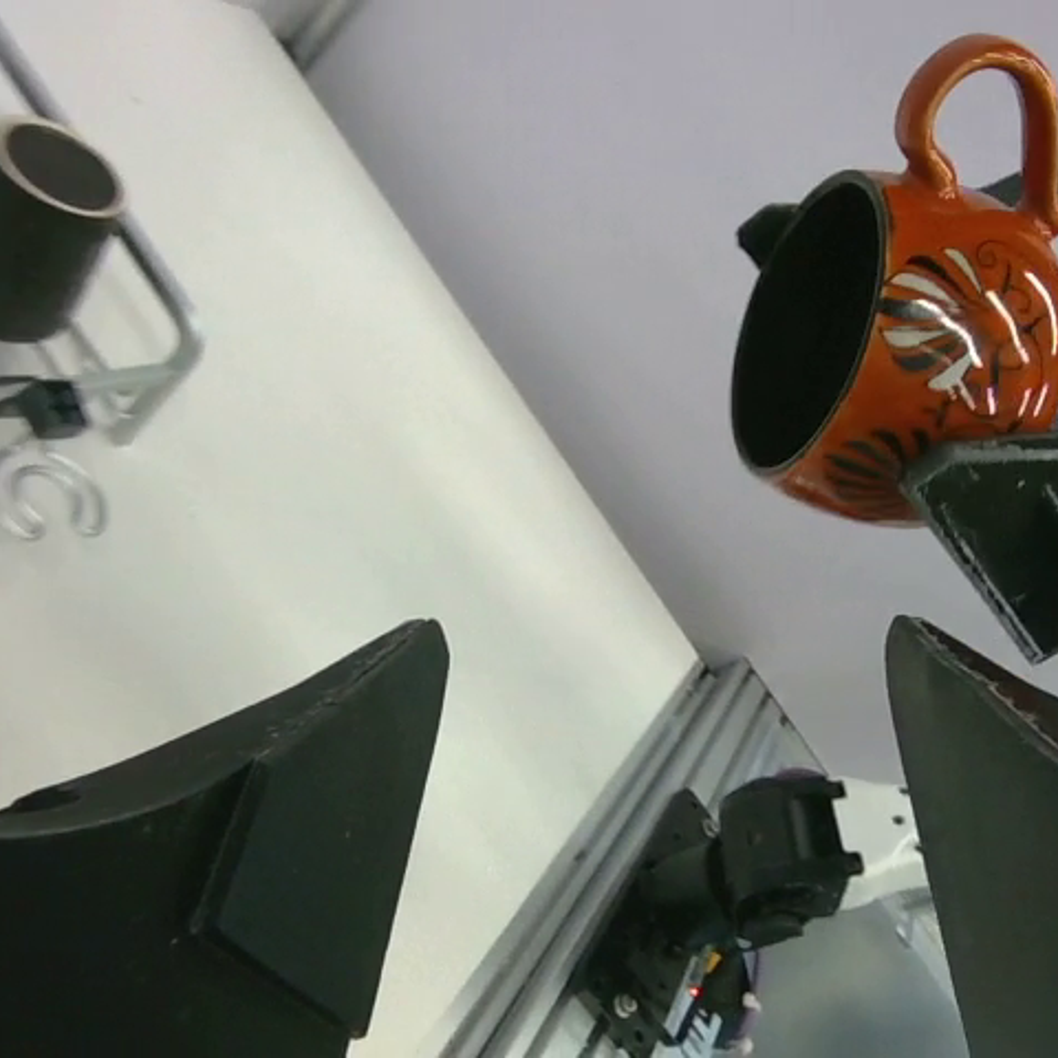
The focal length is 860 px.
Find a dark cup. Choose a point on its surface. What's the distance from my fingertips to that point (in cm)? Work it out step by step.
Where the fingertips would meet: pixel (662, 641), depth ≈ 14.9 cm
Dark cup: pixel (18, 221), depth ≈ 33.9 cm
Ahead = object depth − fingertip depth = 33.9 − 14.9 = 19.0 cm
Right of the fingertips ≈ -25.5 cm
Down from the fingertips ≈ -14.2 cm
Distance = √(ahead² + right² + down²) = √(19.0² + (-25.5)² + (-14.2)²) = 34.8 cm
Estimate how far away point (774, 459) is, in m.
0.217
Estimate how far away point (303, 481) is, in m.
0.533
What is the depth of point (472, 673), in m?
0.566
